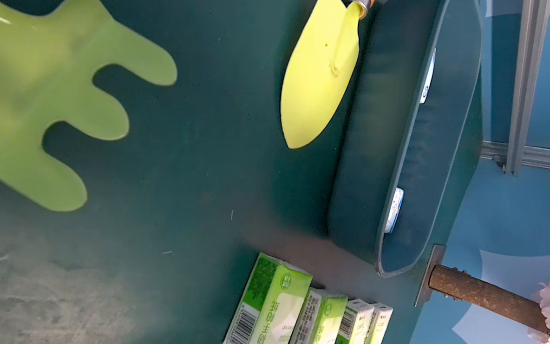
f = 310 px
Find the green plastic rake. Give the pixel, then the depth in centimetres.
(32, 94), 12.4 cm
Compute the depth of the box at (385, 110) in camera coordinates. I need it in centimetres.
25.8 cm
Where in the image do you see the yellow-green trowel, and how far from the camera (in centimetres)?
(320, 66), 23.4 cm
